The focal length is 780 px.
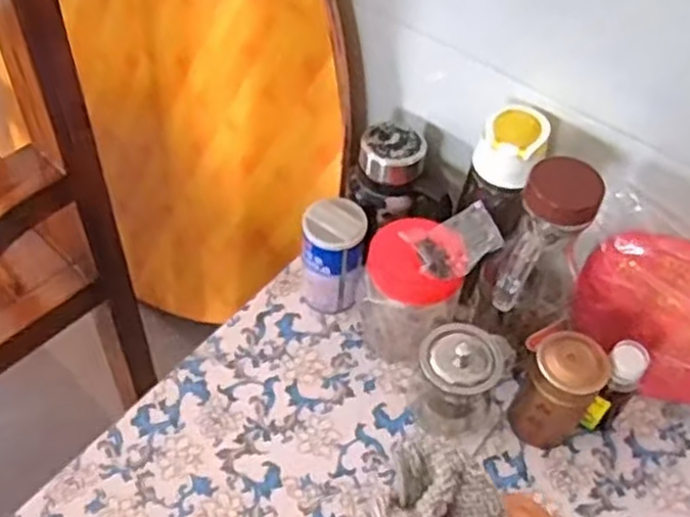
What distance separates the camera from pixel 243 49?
88.4 cm

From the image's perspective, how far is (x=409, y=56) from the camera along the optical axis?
2.616 ft

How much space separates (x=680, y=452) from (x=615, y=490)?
87 millimetres

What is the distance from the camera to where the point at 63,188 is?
0.84 metres

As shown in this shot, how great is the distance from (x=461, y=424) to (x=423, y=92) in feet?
1.13

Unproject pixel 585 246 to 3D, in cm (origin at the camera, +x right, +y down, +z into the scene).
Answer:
(24.4, -1.2, 79.2)

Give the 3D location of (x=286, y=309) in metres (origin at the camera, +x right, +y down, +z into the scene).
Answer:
(-0.065, 0.056, 0.861)

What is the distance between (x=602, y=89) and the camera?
69.3 cm

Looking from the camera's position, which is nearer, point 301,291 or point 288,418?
point 288,418

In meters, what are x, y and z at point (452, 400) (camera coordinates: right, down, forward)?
(0.101, 0.133, 0.731)

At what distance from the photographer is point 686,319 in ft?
2.37

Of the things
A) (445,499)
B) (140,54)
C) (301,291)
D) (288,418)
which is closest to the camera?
(445,499)

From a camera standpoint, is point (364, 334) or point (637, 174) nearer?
point (637, 174)

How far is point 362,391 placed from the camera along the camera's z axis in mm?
801

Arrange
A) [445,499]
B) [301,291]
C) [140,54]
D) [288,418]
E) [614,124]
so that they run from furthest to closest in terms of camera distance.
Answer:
[140,54]
[301,291]
[288,418]
[614,124]
[445,499]

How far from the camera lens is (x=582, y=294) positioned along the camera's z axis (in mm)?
795

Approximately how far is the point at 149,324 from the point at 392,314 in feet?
2.35

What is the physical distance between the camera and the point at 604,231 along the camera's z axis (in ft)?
2.52

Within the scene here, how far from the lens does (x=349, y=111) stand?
83.5 cm

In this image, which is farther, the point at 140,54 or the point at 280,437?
the point at 140,54

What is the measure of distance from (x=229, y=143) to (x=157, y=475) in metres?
0.45

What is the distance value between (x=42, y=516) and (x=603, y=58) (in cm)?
64.6

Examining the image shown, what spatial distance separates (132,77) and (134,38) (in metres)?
0.07
